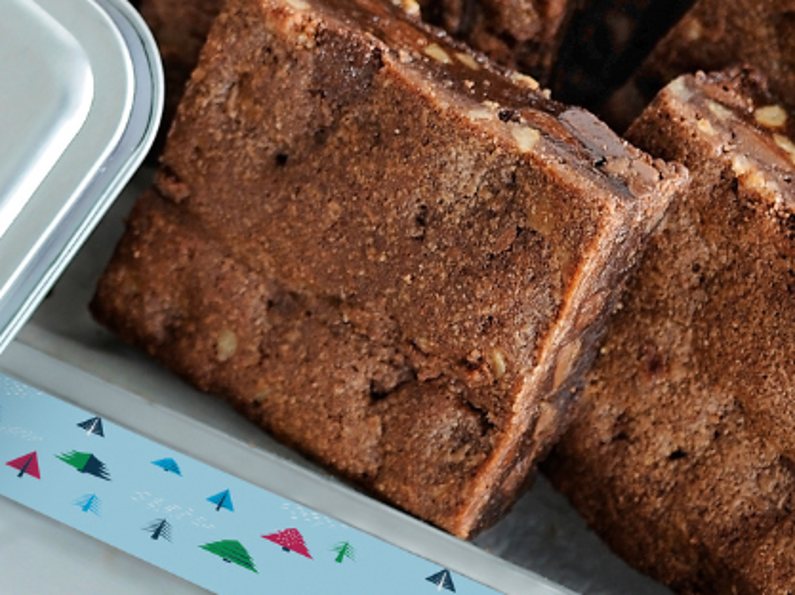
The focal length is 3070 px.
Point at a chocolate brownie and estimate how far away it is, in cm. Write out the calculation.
Position in the image: (378, 243)
Edge pixels: (204, 46), (555, 433)
Size in the image = √((555 − 204)² + (433 − 46)²) = 522 px
Physical size ≈ 6.9 cm
Distance from the camera = focal length × physical size / size in the image = 3070 × 6.9 / 522 = 40.6 cm
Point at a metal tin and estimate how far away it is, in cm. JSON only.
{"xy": [424, 582], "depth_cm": 39.9}
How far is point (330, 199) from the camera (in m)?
0.408
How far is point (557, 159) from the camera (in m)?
0.393
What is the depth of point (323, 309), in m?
0.413
